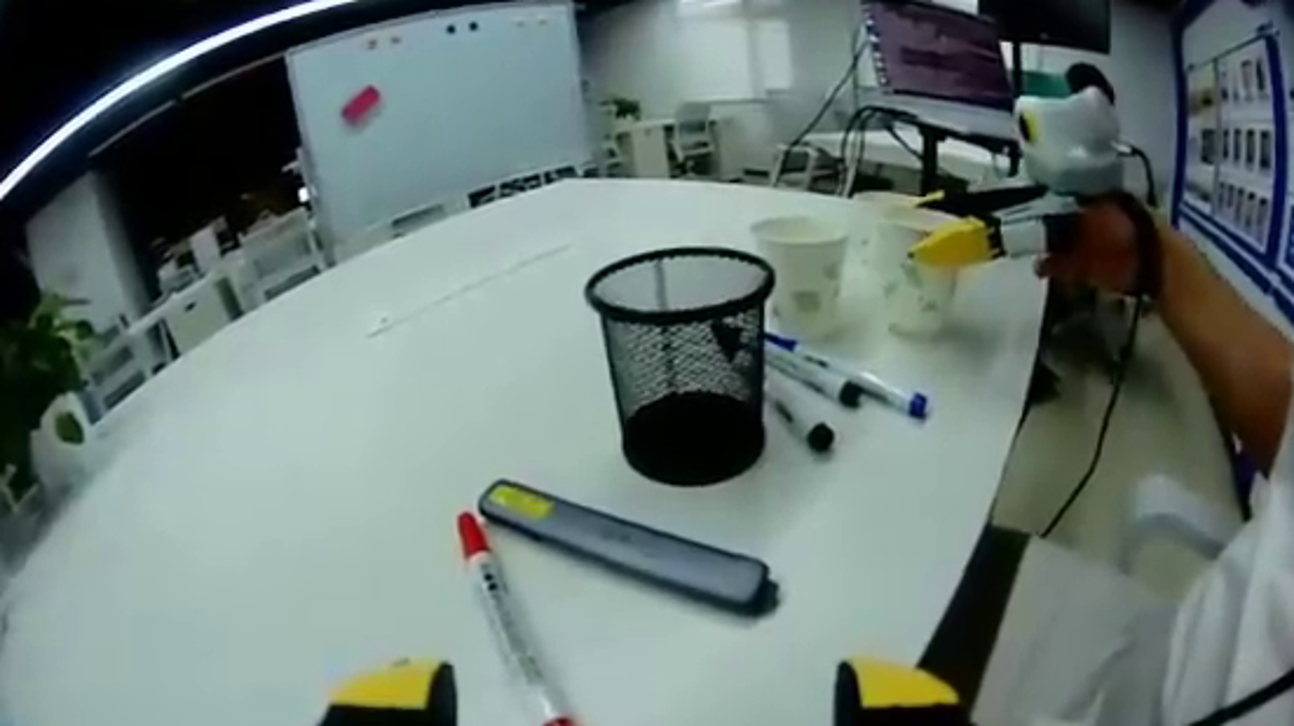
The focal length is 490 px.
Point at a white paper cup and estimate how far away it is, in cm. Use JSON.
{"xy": [915, 291], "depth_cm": 31.6}
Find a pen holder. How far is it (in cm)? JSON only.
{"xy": [676, 368], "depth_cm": 20.8}
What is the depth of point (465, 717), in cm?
16.3
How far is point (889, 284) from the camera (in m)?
0.330
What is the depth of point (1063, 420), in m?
1.209
